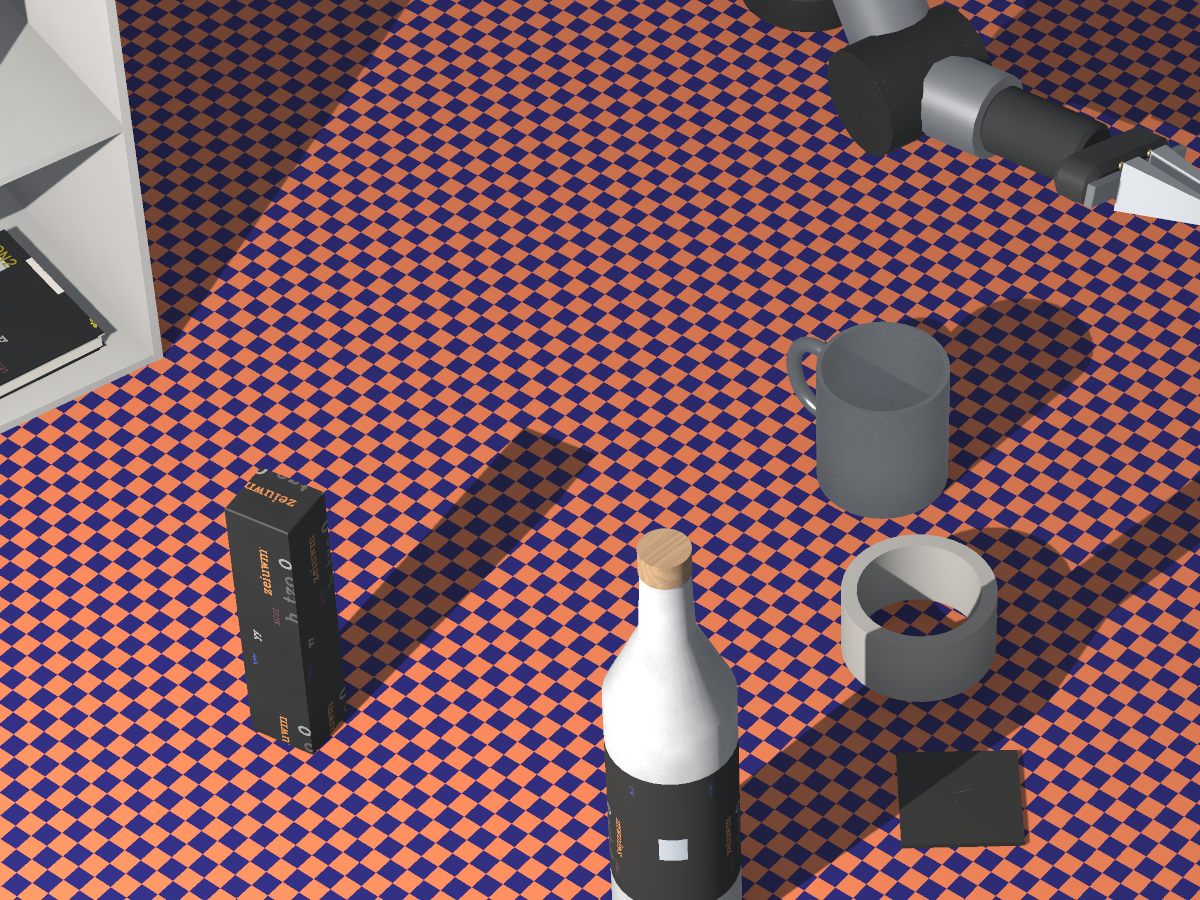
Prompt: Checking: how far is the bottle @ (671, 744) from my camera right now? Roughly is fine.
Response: Judging by eye, the bottle @ (671, 744) is 2.7 meters from the camera.

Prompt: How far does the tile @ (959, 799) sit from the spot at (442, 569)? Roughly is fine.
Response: The estimated distance from the tile @ (959, 799) to the spot at (442, 569) is 0.4 meters.

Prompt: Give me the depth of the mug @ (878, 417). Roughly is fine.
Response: The mug @ (878, 417) appears at a camera distance of 3.0 meters.

